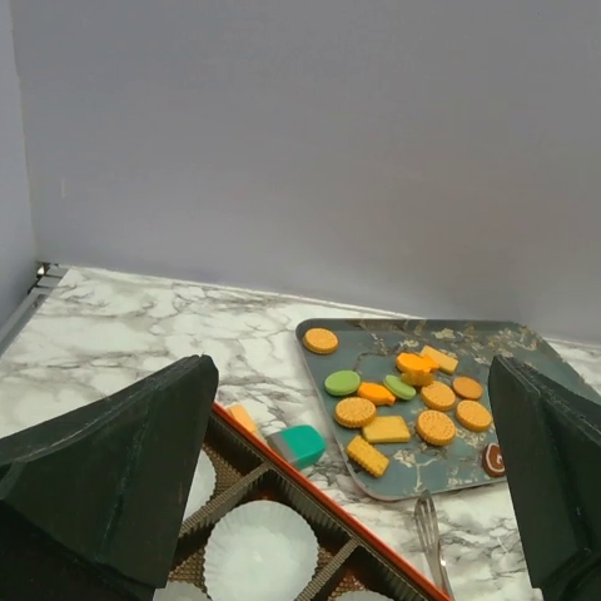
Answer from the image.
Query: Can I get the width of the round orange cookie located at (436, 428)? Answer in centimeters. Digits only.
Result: 4.8
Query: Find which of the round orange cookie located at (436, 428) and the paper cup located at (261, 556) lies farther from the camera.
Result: round orange cookie
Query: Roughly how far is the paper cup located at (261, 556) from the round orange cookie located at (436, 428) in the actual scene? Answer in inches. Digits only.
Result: 9.8
